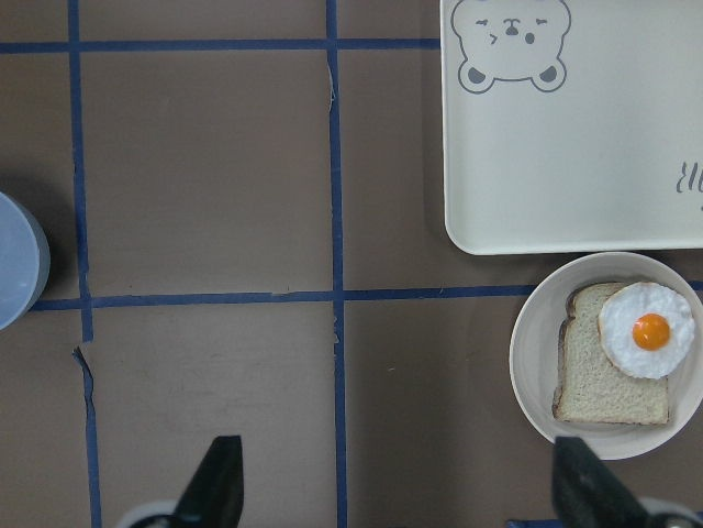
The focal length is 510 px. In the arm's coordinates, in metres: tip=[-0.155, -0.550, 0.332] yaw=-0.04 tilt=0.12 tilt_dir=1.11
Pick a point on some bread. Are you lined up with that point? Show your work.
Bread: pixel (594, 393)
Going straight down, the gripper lands at: (354, 322)
Offset right in the image ~ 0.228 m
Offset up in the image ~ -0.070 m
Image right, in the arm's axes = (cos(yaw), sin(yaw)) = (cos(-0.04), sin(-0.04)) = (0.999, -0.040)
Image up, in the arm's axes = (-sin(yaw), cos(yaw)) = (0.040, 0.999)
Move = offset right * image right + offset up * image up = 0.228 * (0.999, -0.040) + (-0.070) * (0.040, 0.999) = (0.225, -0.079) m
New position = tip + move = (-0.155, -0.550) + (0.225, -0.079) = (0.070, -0.629) m
Distance to move = sqrt(0.225**2 + (-0.079)**2) = 0.238 m
Lined up (within 0.02 m)? 0.238 >= 0.02, so no
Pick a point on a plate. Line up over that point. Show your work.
Plate: pixel (535, 332)
Going straight down, the gripper lands at: (354, 322)
Offset right in the image ~ 0.177 m
Offset up in the image ~ -0.012 m
Image right, in the arm's axes = (cos(yaw), sin(yaw)) = (cos(-0.04), sin(-0.04)) = (0.999, -0.040)
Image up, in the arm's axes = (-sin(yaw), cos(yaw)) = (0.040, 0.999)
Move = offset right * image right + offset up * image up = 0.177 * (0.999, -0.040) + (-0.012) * (0.040, 0.999) = (0.176, -0.019) m
New position = tip + move = (-0.155, -0.550) + (0.176, -0.019) = (0.021, -0.569) m
Distance to move = sqrt(0.176**2 + (-0.019)**2) = 0.177 m
Lined up already (within 0.02 m)? 0.177 >= 0.02, so no
